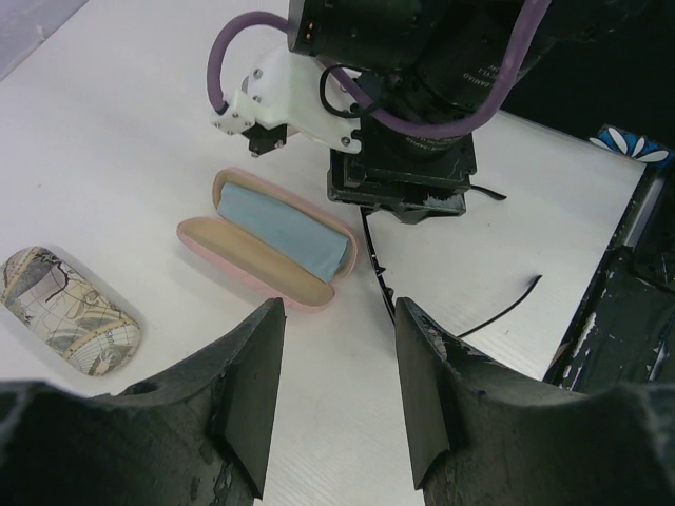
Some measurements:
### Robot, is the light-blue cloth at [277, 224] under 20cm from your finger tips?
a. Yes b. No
b.

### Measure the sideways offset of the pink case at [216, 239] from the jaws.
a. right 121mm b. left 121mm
b.

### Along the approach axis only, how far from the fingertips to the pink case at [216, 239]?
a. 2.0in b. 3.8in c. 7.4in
c.

